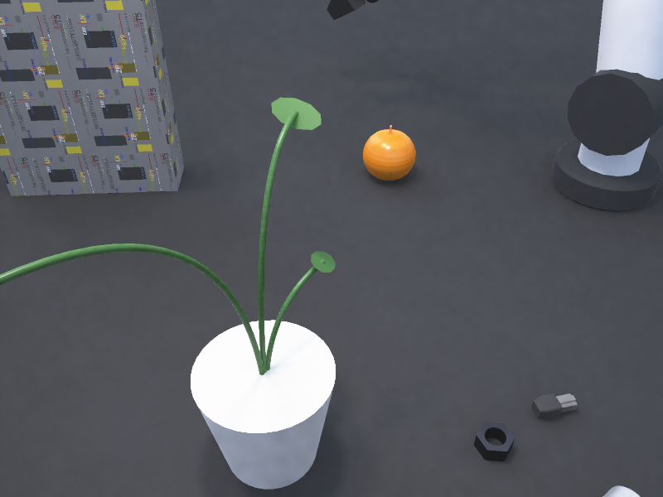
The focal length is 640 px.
The camera depth at the plug at pixel (553, 405) is 51.8 centimeters.
Relative to the camera, the nut at pixel (497, 434) sits at a depth of 50.5 centimeters.
Seen from the camera, the point at (347, 314) lies at a depth of 61.9 centimeters.
In this image, the depth of the point at (97, 110) is roughly 71.6 centimeters.
